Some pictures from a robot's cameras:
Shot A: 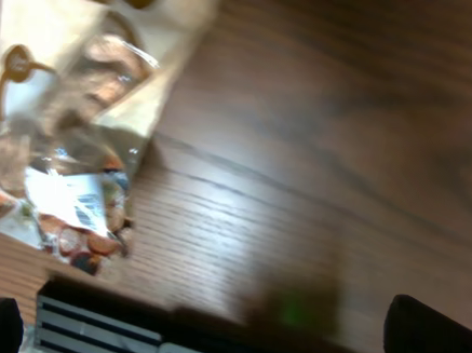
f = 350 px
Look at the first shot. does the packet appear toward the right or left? Left.
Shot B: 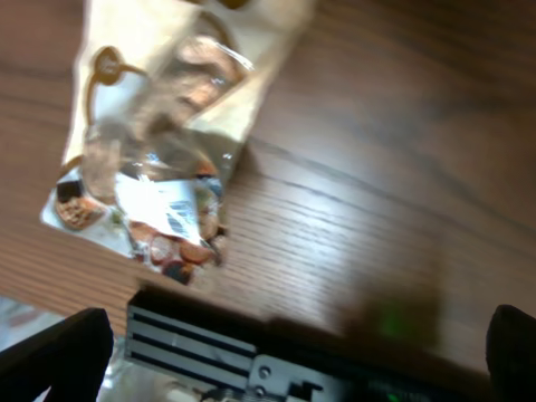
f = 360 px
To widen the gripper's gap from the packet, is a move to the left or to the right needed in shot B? Right.
